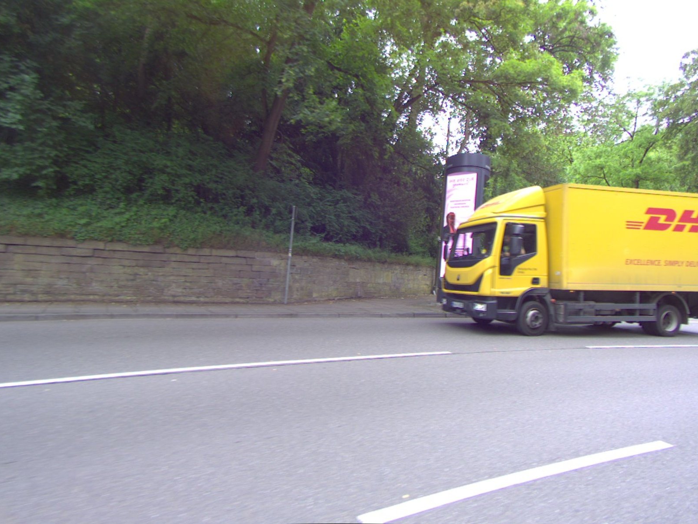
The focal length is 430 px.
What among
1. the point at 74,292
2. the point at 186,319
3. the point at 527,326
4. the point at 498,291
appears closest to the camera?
the point at 186,319

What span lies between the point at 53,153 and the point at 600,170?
46.5 m

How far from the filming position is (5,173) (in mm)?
10404

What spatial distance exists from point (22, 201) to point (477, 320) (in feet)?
39.1

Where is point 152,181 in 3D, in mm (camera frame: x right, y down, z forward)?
(-5751, -2246, 12518)

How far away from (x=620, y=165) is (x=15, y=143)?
44.0m

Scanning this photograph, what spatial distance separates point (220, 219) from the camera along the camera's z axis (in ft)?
43.0

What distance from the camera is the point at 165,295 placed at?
38.5ft

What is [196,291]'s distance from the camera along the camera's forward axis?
1214cm

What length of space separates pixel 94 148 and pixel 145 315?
7814mm

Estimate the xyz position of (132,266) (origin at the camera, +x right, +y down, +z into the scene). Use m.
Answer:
(-5.83, 0.11, 11.47)

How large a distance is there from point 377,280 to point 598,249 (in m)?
8.96

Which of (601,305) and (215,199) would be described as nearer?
(601,305)

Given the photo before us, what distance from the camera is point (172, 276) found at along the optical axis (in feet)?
39.0

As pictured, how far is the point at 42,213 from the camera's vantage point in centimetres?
1073

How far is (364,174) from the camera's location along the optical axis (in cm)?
1806

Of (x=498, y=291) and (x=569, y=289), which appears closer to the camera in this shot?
(x=498, y=291)

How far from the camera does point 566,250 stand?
385 inches

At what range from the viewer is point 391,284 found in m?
18.2

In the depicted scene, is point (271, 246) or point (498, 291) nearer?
point (498, 291)

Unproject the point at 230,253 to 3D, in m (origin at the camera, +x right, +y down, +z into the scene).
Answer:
(-3.51, -0.24, 12.66)

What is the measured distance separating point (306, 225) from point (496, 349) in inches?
368

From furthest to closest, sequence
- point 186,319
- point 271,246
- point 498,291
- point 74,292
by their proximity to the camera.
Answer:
1. point 271,246
2. point 74,292
3. point 498,291
4. point 186,319
